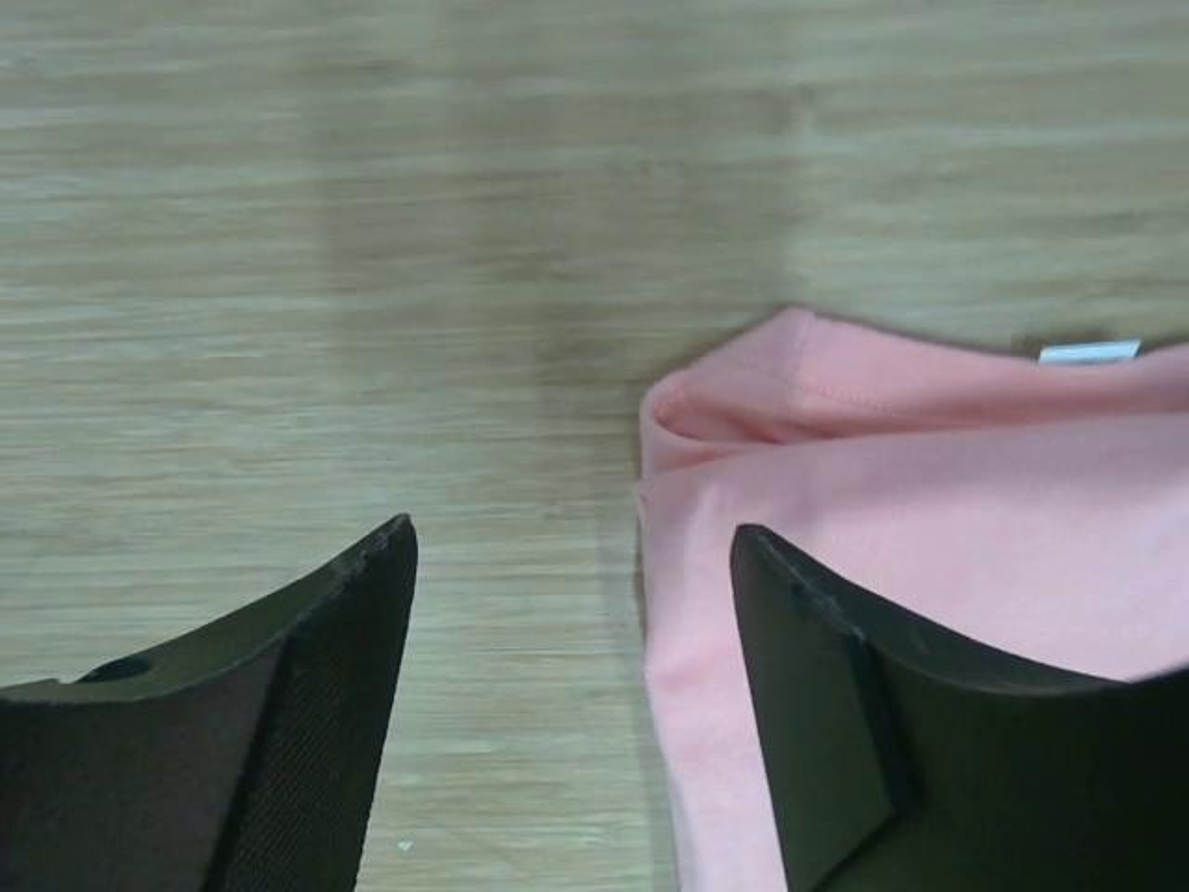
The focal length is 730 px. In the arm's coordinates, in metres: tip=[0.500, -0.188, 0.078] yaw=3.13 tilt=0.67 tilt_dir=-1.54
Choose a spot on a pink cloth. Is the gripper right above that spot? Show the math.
Pink cloth: pixel (1000, 493)
Going straight down, the gripper lands at: (588, 470)
Error right in the image ≈ 0.111 m
Error up in the image ≈ -0.003 m
Image right, in the arm's axes = (cos(yaw), sin(yaw)) = (cos(3.13), sin(3.13)) = (-1.000, 0.012)
Image up, in the arm's axes = (-sin(yaw), cos(yaw)) = (-0.012, -1.000)
Move = error right * image right + error up * image up = 0.111 * (-1.000, 0.012) + (-0.003) * (-0.012, -1.000) = (-0.111, 0.004) m
Goal = tip + move = (0.500, -0.188) + (-0.111, 0.004) = (0.389, -0.184) m
Distance to move = sqrt((-0.111)^2 + 0.004^2) = 0.111 m
Lined up (within 0.02 m)? 0.111 >= 0.02, so no
